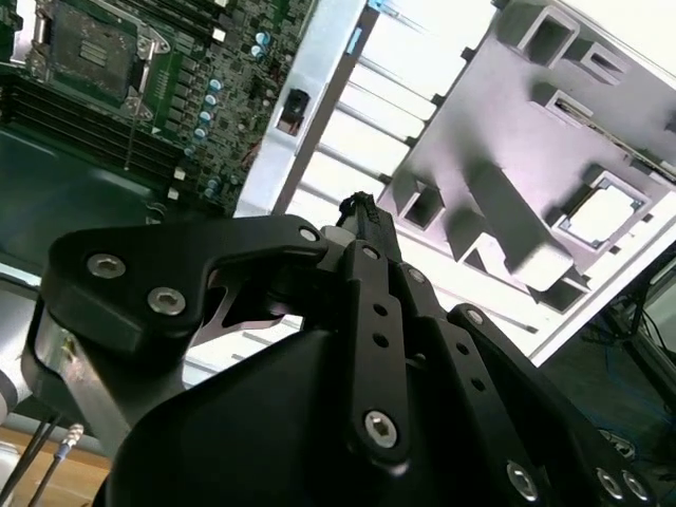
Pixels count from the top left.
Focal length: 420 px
Q: please estimate depth for the surface at column 581, row 180
A rough figure will do.
A: 36 centimeters
Q: please estimate depth for the surface at column 549, row 38
A rough figure will do.
A: 28 centimeters
Q: please estimate depth for the surface at column 21, row 212
A rough figure will do.
A: 28 centimeters
Q: please estimate depth for the surface at column 618, row 170
A rough figure will do.
A: 36 centimeters
Q: please estimate depth for the surface at column 389, row 194
A rough figure will do.
A: 38 centimeters
Q: please estimate depth for the surface at column 598, row 135
A rough figure will do.
A: 34 centimeters
Q: How far away from the viewer does the surface at column 622, row 68 sit? A rough figure will do.
A: 29 centimeters
Q: The surface at column 581, row 180 to the surface at column 618, row 170, how far? A rough figure will do.
A: 3 centimeters
